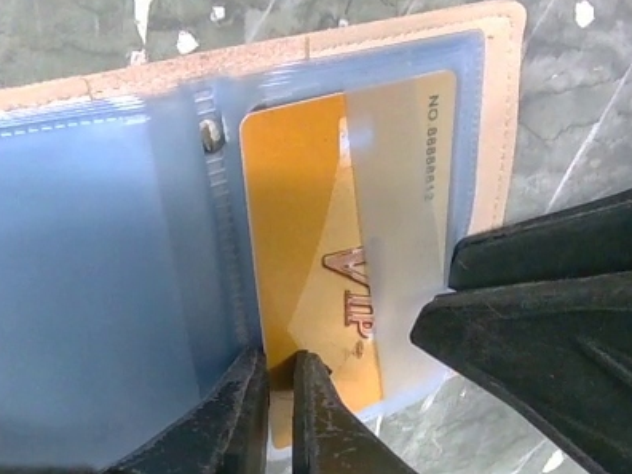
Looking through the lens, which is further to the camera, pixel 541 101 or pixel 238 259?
pixel 541 101

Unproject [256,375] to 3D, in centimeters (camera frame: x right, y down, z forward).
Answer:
(-1.3, 2.9, 13.1)

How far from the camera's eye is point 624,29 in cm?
18.3

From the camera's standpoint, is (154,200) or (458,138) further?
(458,138)

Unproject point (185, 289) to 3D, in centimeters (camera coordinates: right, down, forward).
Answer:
(-2.9, 1.2, 13.7)

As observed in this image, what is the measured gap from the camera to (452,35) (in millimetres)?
153

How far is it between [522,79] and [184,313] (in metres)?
0.107

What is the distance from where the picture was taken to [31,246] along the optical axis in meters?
0.120

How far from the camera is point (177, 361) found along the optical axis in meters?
0.140

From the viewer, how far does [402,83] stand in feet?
0.486

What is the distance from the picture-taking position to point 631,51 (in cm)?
18.7

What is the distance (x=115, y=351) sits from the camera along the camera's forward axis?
13.4 cm

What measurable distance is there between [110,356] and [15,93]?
0.057 meters

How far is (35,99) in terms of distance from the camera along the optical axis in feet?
0.374

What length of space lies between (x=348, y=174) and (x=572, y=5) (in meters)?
0.081

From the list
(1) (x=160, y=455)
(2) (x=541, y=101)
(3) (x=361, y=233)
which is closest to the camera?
(1) (x=160, y=455)

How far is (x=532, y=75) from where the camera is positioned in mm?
171

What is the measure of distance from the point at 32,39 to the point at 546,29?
0.126 m

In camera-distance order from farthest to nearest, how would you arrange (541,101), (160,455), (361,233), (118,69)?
(541,101) → (361,233) → (118,69) → (160,455)

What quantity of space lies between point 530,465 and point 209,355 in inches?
5.77

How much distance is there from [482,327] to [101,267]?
82 millimetres

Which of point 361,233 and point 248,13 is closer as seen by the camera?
point 248,13

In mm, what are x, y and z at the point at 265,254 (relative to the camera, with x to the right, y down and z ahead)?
(-11, 4, 138)
